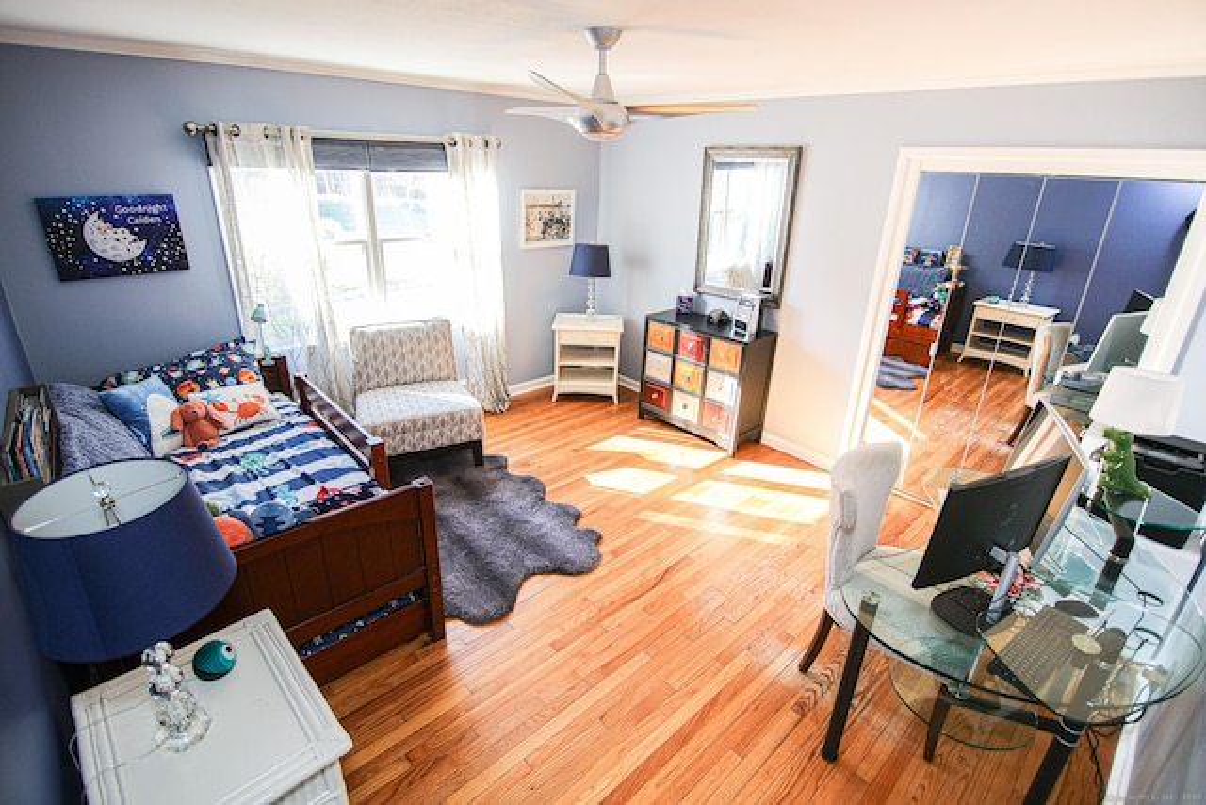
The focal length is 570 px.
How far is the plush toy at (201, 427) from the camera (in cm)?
296.3
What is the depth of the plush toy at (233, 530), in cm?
204.1
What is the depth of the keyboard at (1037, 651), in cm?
172.5
